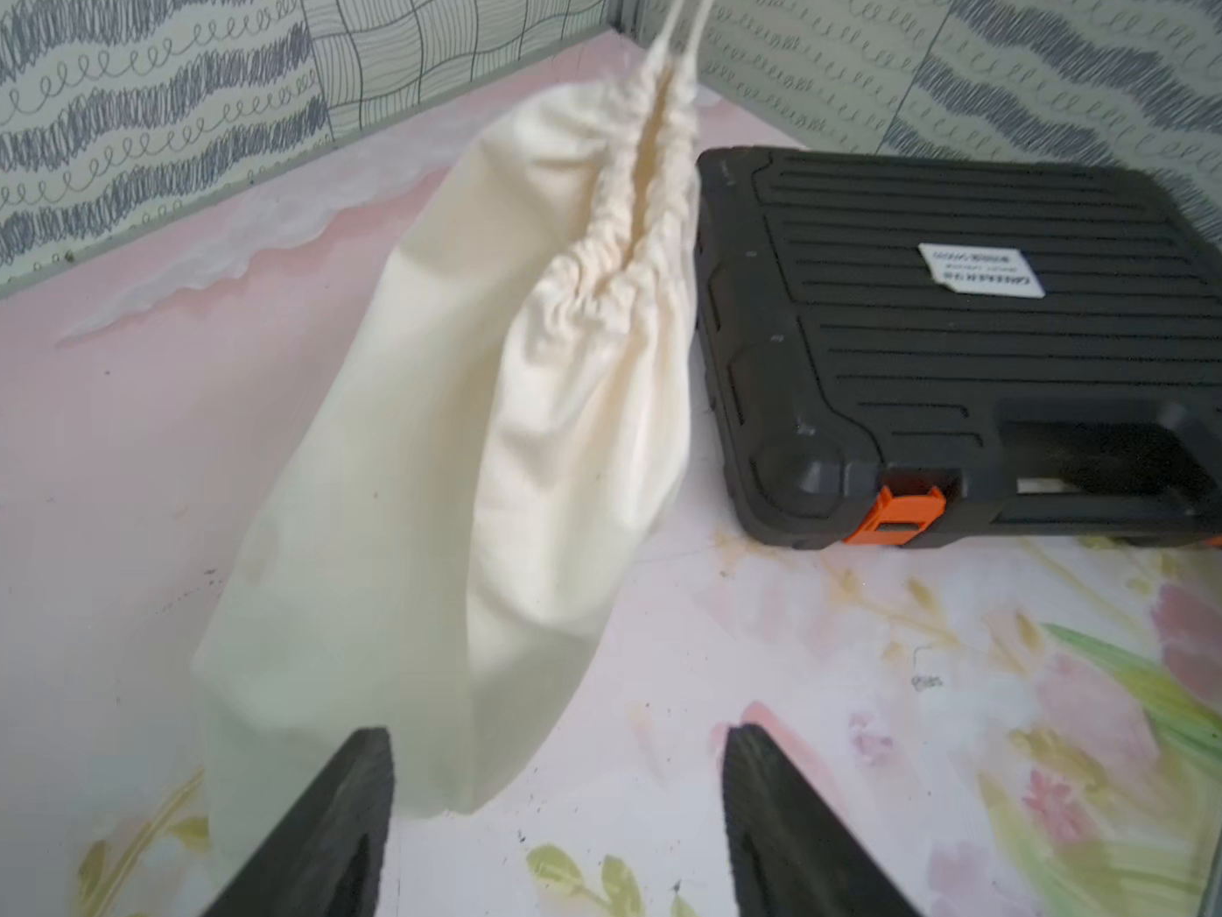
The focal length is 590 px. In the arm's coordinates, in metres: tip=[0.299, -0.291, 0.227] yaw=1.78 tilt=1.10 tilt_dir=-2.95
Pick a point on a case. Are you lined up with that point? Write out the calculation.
Case: pixel (1002, 350)
Where the gripper would land if lowered straight down: (544, 840)
Gap right in the picture ~ 0.266 m
Gap up in the picture ~ 0.218 m
Picture right, in the arm's axes = (cos(yaw), sin(yaw)) = (cos(1.78), sin(1.78)) = (-0.208, 0.978)
Picture up, in the arm's axes = (-sin(yaw), cos(yaw)) = (-0.978, -0.208)
Move = gap right * picture right + gap up * picture up = 0.266 * (-0.208, 0.978) + 0.218 * (-0.978, -0.208) = (-0.269, 0.215) m
Target = tip + move = (0.299, -0.291) + (-0.269, 0.215) = (0.030, -0.076) m
Distance to move = sqrt((-0.269)**2 + 0.215**2) = 0.344 m
Lined up (within 0.02 m)? 0.344 >= 0.02, so no
